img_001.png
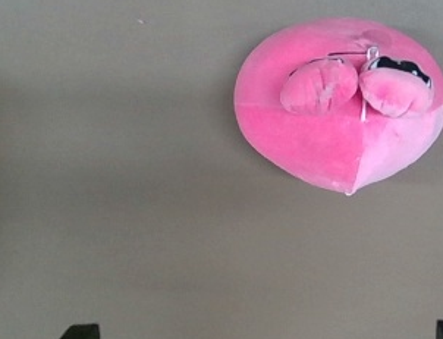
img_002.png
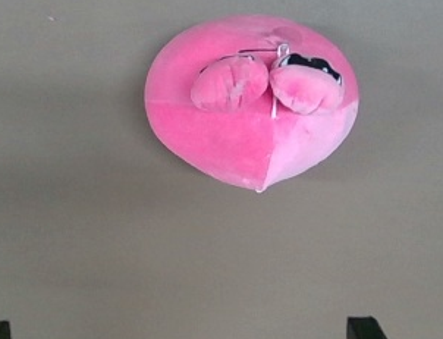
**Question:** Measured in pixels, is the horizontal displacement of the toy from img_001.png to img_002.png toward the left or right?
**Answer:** left

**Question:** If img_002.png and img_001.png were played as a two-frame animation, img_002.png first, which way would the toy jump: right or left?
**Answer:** right

